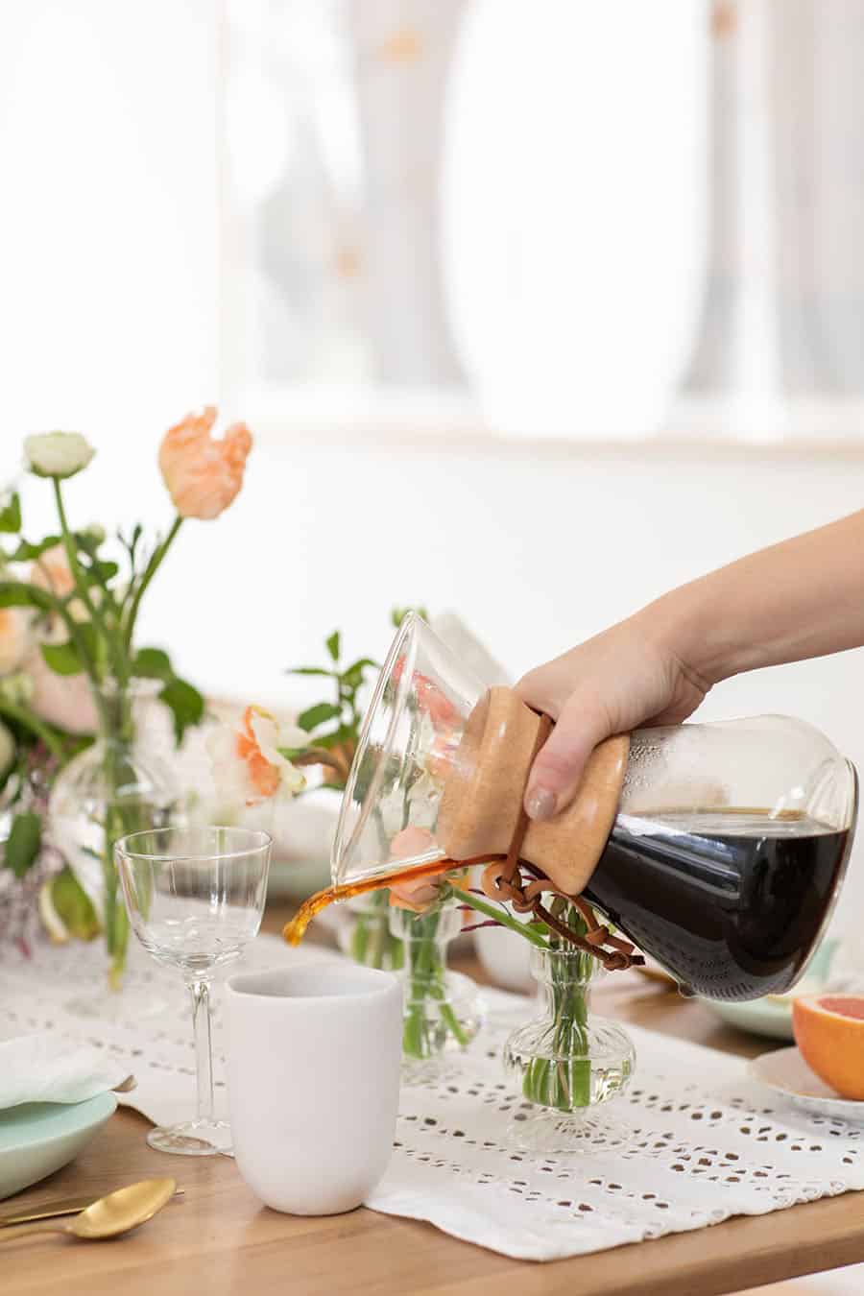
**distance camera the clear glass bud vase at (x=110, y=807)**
148.7 cm

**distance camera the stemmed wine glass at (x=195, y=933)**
122.4 cm

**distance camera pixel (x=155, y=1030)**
139.4 cm

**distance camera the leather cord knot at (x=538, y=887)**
109.4 cm

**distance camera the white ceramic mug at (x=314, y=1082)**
109.7 cm

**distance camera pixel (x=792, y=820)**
105.5 cm

